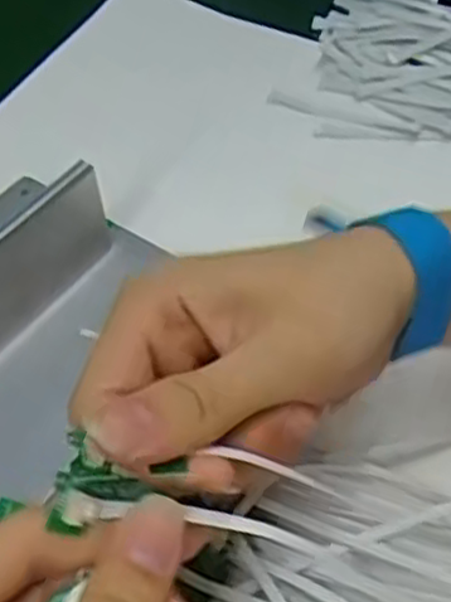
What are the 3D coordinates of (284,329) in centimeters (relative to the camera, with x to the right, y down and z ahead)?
(1.7, 0.8, 23.9)

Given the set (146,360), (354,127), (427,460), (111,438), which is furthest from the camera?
(354,127)

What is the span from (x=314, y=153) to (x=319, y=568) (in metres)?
0.245

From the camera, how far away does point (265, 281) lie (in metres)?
0.260

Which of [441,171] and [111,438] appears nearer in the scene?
[111,438]

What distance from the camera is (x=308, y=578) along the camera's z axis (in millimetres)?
296

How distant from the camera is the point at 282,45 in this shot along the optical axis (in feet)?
1.669

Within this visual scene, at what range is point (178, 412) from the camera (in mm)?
225

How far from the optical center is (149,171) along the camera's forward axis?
52.1 centimetres

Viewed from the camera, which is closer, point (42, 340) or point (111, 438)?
point (111, 438)

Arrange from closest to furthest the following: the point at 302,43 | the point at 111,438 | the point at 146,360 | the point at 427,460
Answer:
the point at 111,438, the point at 146,360, the point at 427,460, the point at 302,43

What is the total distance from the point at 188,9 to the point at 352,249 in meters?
0.322

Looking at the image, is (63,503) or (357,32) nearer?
(63,503)

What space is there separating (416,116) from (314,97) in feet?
0.197

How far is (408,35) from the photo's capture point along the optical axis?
0.502 meters

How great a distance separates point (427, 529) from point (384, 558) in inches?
0.78

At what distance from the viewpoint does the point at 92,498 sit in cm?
23.1

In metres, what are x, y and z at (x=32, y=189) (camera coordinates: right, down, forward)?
(-0.102, -0.059, 0.435)

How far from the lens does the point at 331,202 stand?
1.616 ft

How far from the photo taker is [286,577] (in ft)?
0.964

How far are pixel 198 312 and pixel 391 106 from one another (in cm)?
26.9

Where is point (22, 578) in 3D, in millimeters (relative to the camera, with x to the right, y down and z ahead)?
(-54, 73, 227)

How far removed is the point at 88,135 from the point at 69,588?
337 mm
